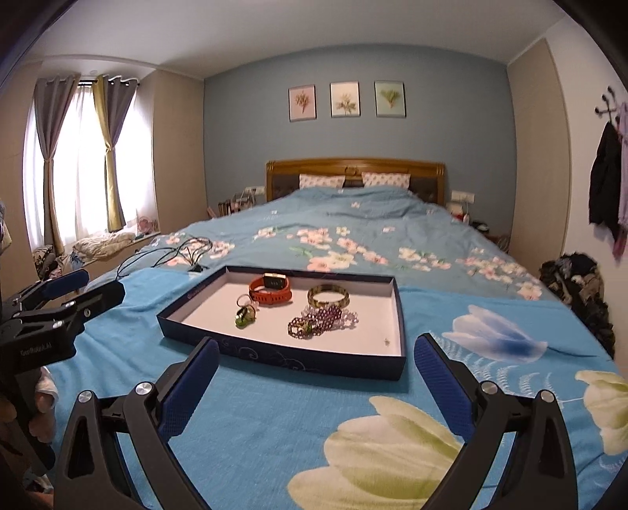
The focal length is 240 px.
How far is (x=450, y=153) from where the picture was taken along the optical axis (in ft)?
6.104

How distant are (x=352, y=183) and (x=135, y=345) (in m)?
2.159

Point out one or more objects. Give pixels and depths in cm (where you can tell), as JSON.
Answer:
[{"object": "bed", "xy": [353, 220]}, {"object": "turquoise towel", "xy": [275, 424], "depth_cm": 16.9}]

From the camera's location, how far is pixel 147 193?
2034 mm

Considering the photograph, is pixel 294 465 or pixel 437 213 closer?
pixel 294 465

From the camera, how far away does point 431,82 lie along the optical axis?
1608 millimetres

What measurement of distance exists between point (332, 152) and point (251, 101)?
1.162 m

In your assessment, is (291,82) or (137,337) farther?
(291,82)

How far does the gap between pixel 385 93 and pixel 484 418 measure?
8.481 feet

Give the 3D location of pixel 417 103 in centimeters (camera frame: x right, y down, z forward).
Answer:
(99.0, -162.3, 175.5)

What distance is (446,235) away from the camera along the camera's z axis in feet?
3.430

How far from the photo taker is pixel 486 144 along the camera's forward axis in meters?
1.680

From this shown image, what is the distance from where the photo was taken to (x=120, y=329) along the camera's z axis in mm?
269

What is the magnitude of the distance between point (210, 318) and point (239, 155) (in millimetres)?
2679

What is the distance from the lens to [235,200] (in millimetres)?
2636

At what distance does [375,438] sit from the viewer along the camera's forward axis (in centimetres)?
15.1

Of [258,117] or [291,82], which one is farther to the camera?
[258,117]

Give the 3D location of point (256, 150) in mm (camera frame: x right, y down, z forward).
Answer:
(-661, -1359, 2393)
